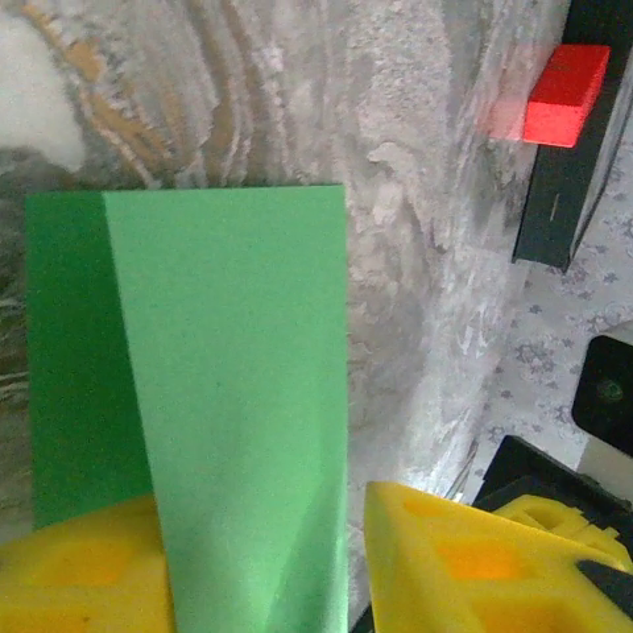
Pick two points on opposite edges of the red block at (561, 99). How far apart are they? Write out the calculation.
Physical span ≈ 6.6 cm
Edges: (542, 143), (587, 45)
Apparent span = sqrt((587 - 542)^2 + (143 - 45)^2) = 108 px
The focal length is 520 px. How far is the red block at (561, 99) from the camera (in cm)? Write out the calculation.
Depth = focal length * physical span / apparent span = 520 * 6.6 / 108 = 31.8 cm
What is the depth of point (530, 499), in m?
0.184
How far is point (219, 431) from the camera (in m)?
0.073
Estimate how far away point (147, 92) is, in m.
0.081
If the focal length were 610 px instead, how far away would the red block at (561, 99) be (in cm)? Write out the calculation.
Depth = focal length * physical span / apparent span = 610 * 6.6 / 108 = 37.3 cm
